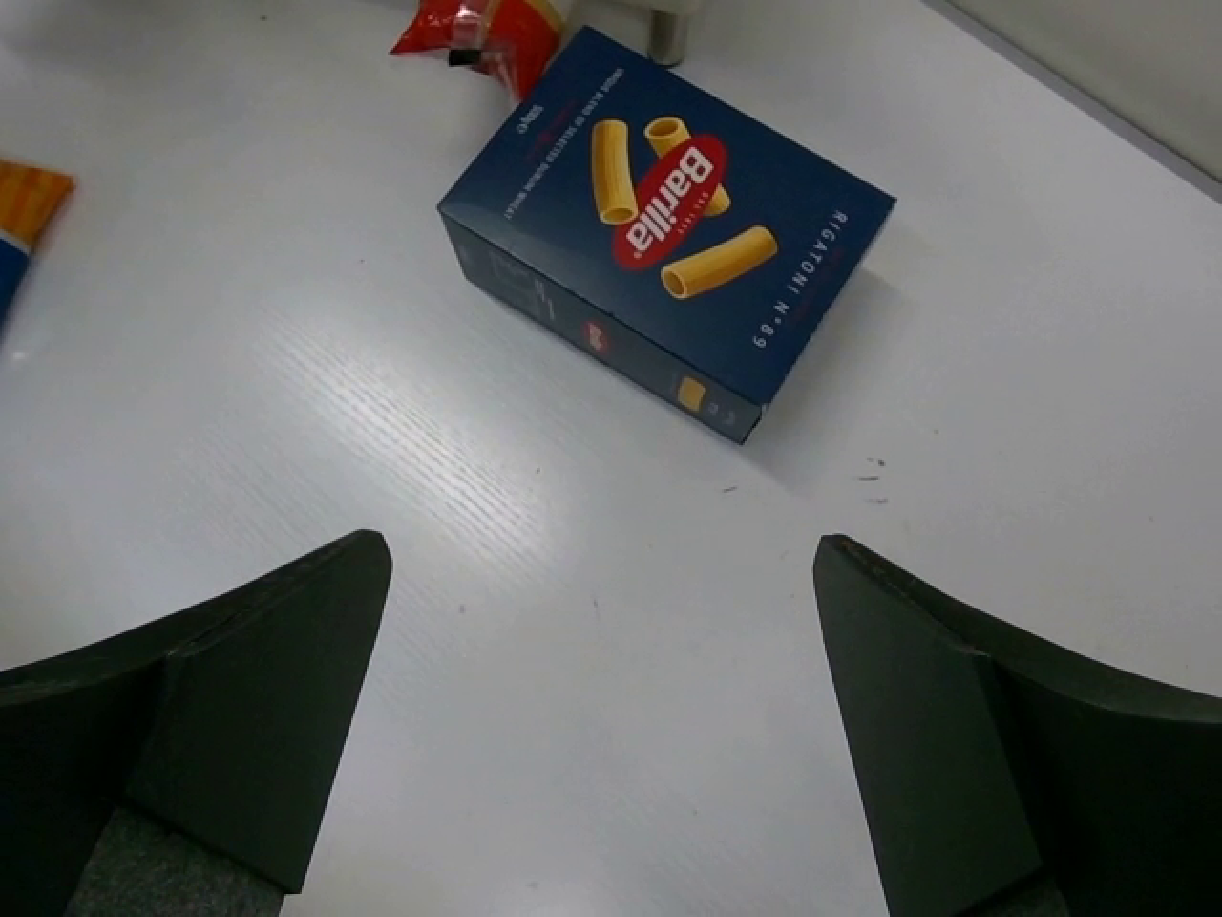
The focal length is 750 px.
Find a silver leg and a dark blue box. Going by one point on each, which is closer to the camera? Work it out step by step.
Silver leg: pixel (669, 39), depth ≈ 47.2 cm
Dark blue box: pixel (604, 262), depth ≈ 37.2 cm
Compare the depths: 37.2 < 47.2
Closer: dark blue box
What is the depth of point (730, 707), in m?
0.395
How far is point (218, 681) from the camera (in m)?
0.090
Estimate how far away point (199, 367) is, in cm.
43.2
